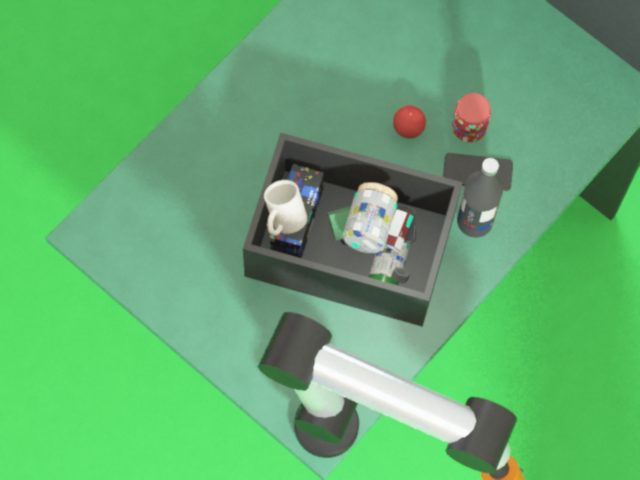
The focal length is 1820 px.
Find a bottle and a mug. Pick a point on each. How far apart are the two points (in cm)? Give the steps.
Bottle: pixel (480, 200), depth ≈ 360.0 cm
Mug: pixel (284, 208), depth ≈ 359.2 cm
Gap in the image plane ≈ 38.7 cm
Depth gap = 360.0 - 359.2 = 0.8 cm
Total distance = √(gap in the image plane² + depth gap²) = √(38.7² + 0.8²) = 38.7 cm
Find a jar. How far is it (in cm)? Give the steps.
Location: (471, 117)
Edges: (454, 113), (488, 121)
Span in the image = √((488 - 454)² + (121 - 113)²) = 35 px
Physical span ≈ 7.2 cm
Distance from the camera = focal length × physical span / span in the image = 1820 × 7.2 / 35 = 374.4 cm
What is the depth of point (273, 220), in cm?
363.8
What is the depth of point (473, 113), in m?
3.770
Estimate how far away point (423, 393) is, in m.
3.267
